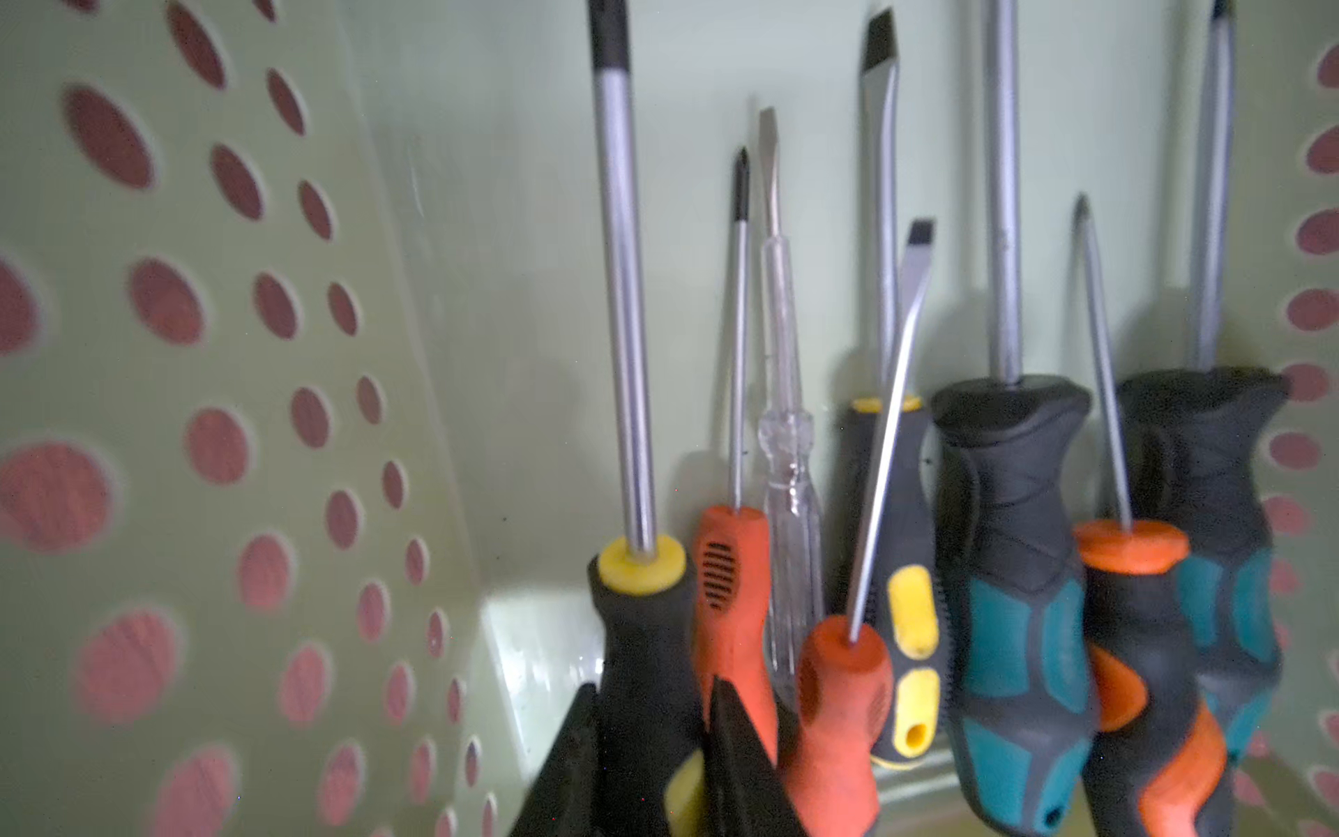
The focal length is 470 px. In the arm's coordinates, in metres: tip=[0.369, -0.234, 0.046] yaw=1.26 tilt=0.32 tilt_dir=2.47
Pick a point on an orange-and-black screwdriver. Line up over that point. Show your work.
Orange-and-black screwdriver: pixel (1155, 771)
Where the gripper would land: (662, 690)
Offset right in the picture ≈ 0.112 m
Offset up in the picture ≈ -0.026 m
Picture right, in the arm's axes = (cos(yaw), sin(yaw)) = (cos(1.26), sin(1.26)) = (0.306, 0.952)
Picture up, in the arm's axes = (-sin(yaw), cos(yaw)) = (-0.952, 0.306)
Move = offset right × picture right + offset up × picture up = 0.112 × (0.306, 0.952) + (-0.026) × (-0.952, 0.306) = (0.059, 0.099) m
Target = tip + move = (0.369, -0.234) + (0.059, 0.099) = (0.428, -0.135) m
Distance to move = √(0.059² + 0.099²) = 0.115 m
Already lined up (within 0.02 m)? 0.115 ≥ 0.02, so no
